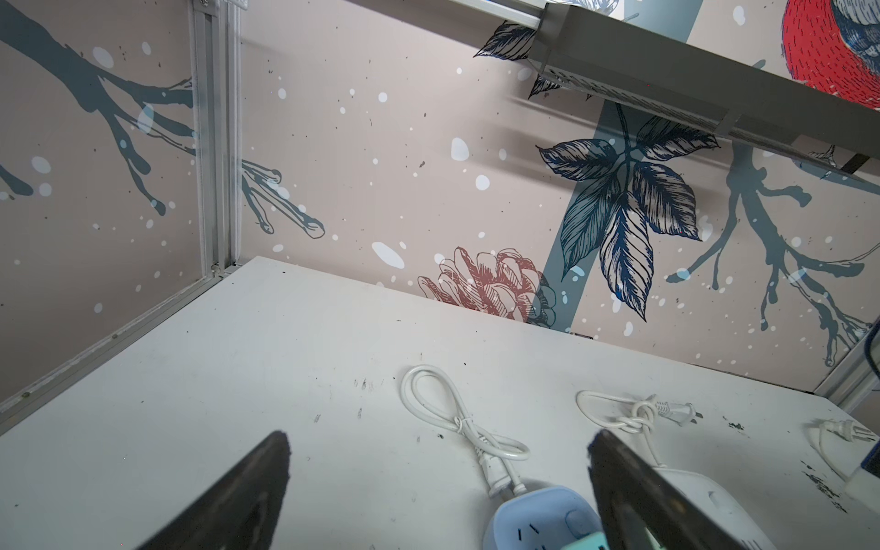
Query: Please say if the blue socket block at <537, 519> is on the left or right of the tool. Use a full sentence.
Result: Measured against the claw, the blue socket block at <537, 519> lies right.
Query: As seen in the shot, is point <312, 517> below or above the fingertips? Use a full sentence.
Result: In the shot, point <312, 517> is below the fingertips.
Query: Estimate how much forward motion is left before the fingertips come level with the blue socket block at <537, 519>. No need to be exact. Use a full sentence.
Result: The forward distance from the fingertips along the tool axis to the blue socket block at <537, 519> is 7 centimeters.
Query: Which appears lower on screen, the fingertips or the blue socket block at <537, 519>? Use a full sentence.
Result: The blue socket block at <537, 519> is lower in the photo.
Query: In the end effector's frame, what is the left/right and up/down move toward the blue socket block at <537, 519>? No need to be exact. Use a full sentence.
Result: The alignment correction needed for the blue socket block at <537, 519> in the end effector's frame is 8 centimeters to the right and 18 centimeters down.
